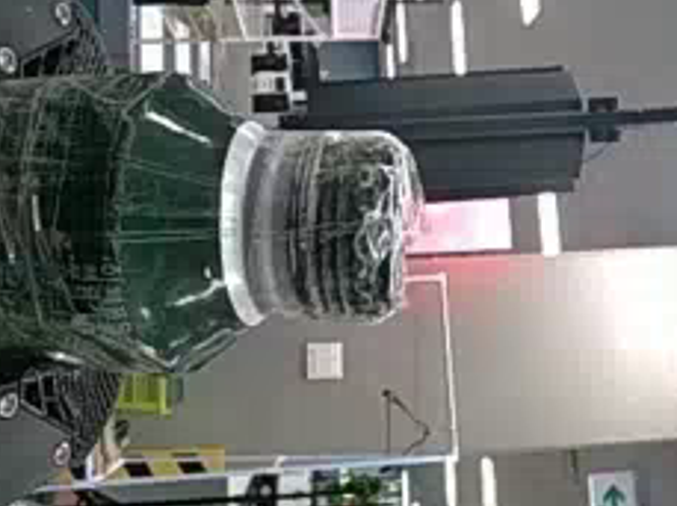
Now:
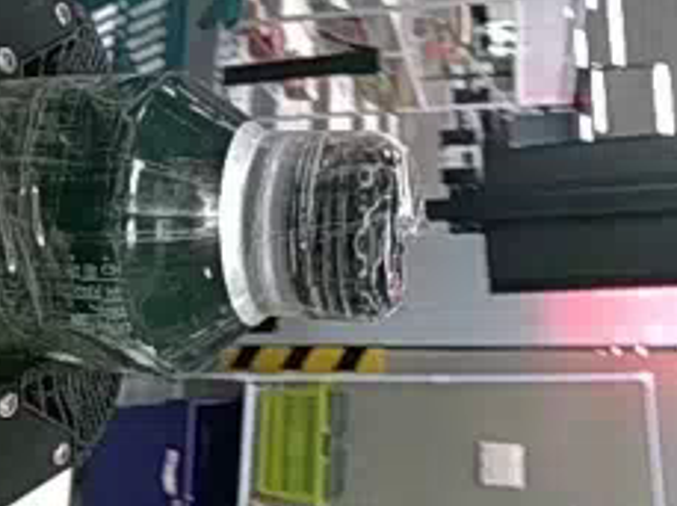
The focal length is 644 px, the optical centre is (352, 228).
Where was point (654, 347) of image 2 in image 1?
[447, 253]
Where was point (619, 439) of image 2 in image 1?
[420, 330]
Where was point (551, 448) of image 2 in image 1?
[365, 341]
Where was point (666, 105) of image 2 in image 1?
[459, 41]
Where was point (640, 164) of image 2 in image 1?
[437, 99]
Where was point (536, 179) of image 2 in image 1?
[355, 110]
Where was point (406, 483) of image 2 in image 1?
[241, 385]
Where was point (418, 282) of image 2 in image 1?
hidden
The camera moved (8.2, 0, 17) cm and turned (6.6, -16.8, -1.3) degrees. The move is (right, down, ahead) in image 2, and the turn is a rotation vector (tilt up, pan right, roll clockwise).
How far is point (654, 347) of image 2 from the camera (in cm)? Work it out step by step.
In image 1: (447, 253)
Lens distortion: small
With the camera's turn undone = (447, 253) rotated by (-6.6, 16.8, 1.3) degrees = (656, 339)
Parallax in y = 339 - 347 = -8 px, too small to triangulate
Depth ≈ 198.1 cm
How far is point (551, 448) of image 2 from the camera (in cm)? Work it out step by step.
In image 1: (365, 341)
Lens distortion: small
With the camera's turn undone = (365, 341) rotated by (-6.6, 16.8, 1.3) degrees = (560, 430)
Parallax in y = 430 - 448 = -18 px
Pixels from centre = 430 - 228 = 202 px
Depth = (focal length × move down - pixels from centre × move ahead) / parallax = (644 × 0 - 202 × 17) / (-18) = (0 - 3434) / (-18) = -3434 / (-18) = 190.8 cm
